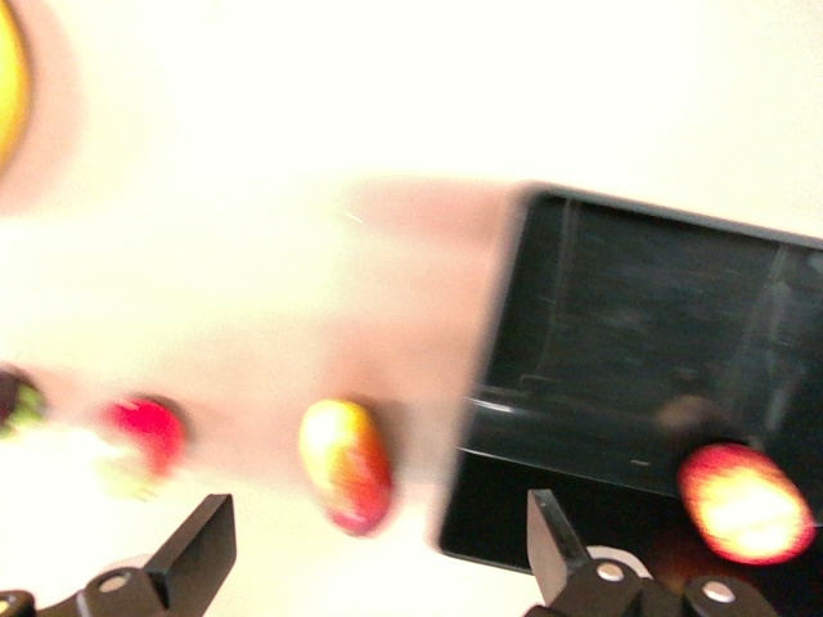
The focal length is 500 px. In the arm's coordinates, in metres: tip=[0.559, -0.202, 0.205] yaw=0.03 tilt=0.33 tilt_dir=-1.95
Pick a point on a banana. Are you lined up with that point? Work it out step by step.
Banana: at (21, 99)
Where the gripper would land: (439, 289)
Offset right in the picture ≈ -0.292 m
Offset up in the picture ≈ 0.132 m
Picture right, in the arm's axes = (cos(yaw), sin(yaw)) = (cos(0.03), sin(0.03)) = (1.000, 0.030)
Picture up, in the arm's axes = (-sin(yaw), cos(yaw)) = (-0.030, 1.000)
Move = offset right × picture right + offset up × picture up = -0.292 × (1.000, 0.030) + 0.132 × (-0.030, 1.000) = (-0.296, 0.123) m
New position = tip + move = (0.559, -0.202) + (-0.296, 0.123) = (0.263, -0.079) m
Length of the move = √((-0.296)² + 0.123²) = 0.321 m
Lined up (within 0.02 m)? 0.321 ≥ 0.02, so no
